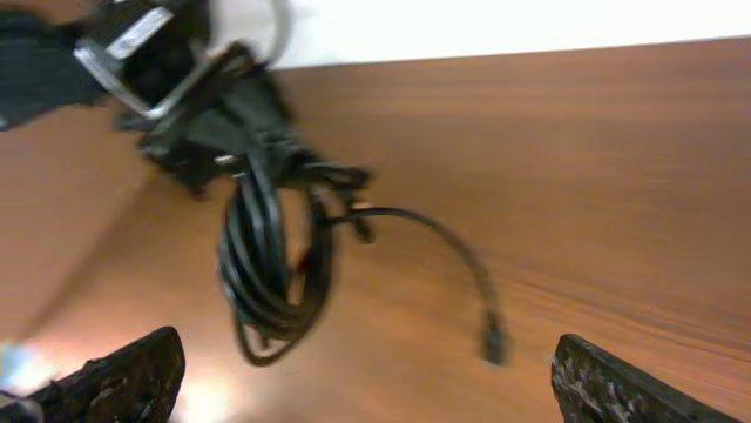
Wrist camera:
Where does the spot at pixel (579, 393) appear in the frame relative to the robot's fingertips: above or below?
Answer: The spot at pixel (579, 393) appears below the robot's fingertips in the frame.
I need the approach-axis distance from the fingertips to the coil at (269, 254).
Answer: 72mm or so.
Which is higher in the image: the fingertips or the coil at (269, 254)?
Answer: In the image, the coil at (269, 254) appears higher than the fingertips.
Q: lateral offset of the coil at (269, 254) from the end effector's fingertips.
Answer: Just about 46mm left.
